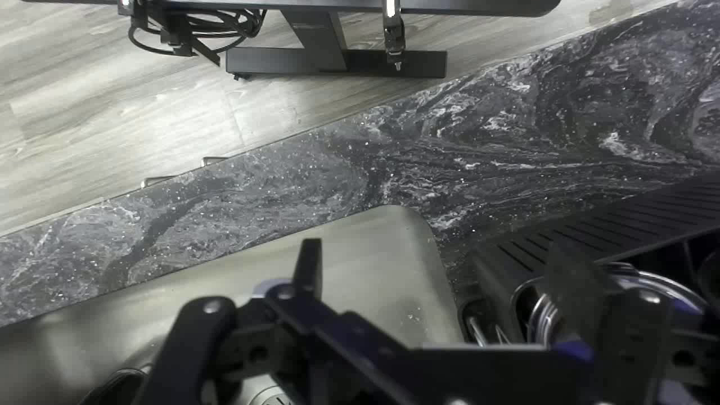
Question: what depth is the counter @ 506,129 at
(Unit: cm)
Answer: 36.9cm

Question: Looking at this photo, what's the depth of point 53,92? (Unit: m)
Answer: 1.330m

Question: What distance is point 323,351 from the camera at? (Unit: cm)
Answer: 8.9cm

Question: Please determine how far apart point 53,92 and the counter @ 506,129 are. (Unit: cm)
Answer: 150.2cm

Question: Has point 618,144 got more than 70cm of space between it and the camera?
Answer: no

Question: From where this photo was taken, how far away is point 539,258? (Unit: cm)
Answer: 26.7cm

